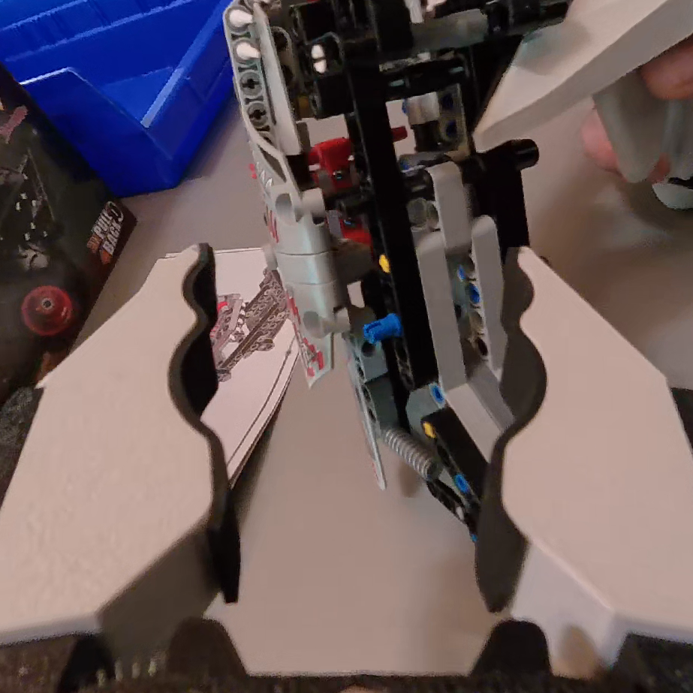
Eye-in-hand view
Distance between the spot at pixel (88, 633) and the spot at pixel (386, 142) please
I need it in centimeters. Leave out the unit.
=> 10.7
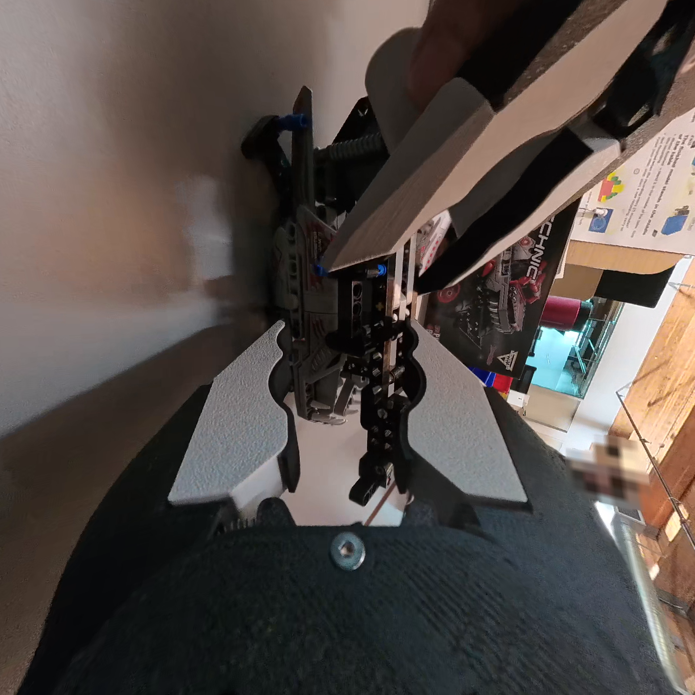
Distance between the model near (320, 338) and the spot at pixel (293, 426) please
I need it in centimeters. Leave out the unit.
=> 6.8
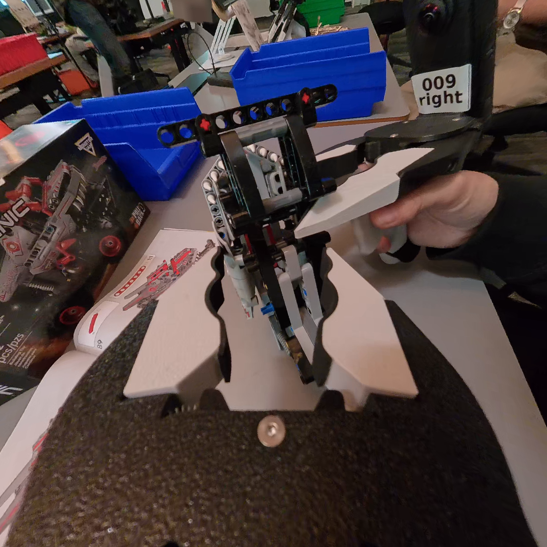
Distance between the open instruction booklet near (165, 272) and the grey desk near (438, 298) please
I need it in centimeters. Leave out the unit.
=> 31.4
